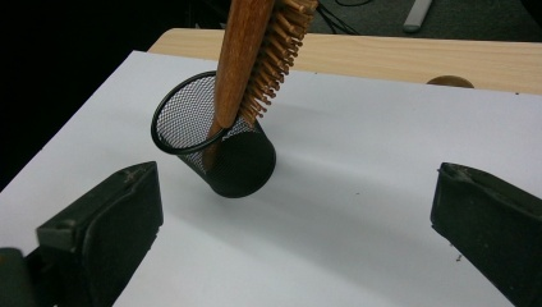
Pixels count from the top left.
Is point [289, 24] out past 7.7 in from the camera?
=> No.
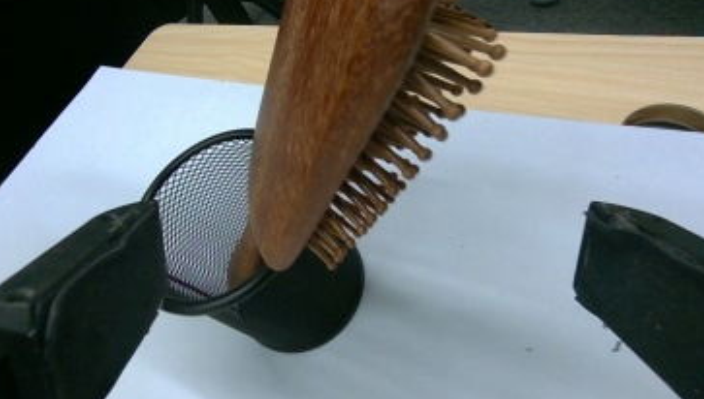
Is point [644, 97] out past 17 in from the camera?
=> No.
